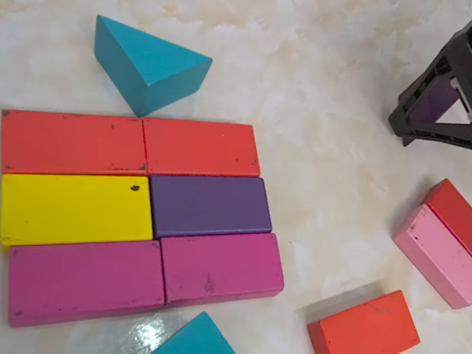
Prompt: For my lab report, what is the width of the slab located at 200,204 in cm? Tell me briefly.
Response: It measures about 2.8 cm.

Prompt: Length of the slab located at 200,204 in cm? Tell me briefly.
Response: I'd guess 5.9 cm.

Prompt: From this vantage point, how far off is the pink brick located at 422,238 in cm? Tell me briefly.
Response: The depth is 28.1 cm.

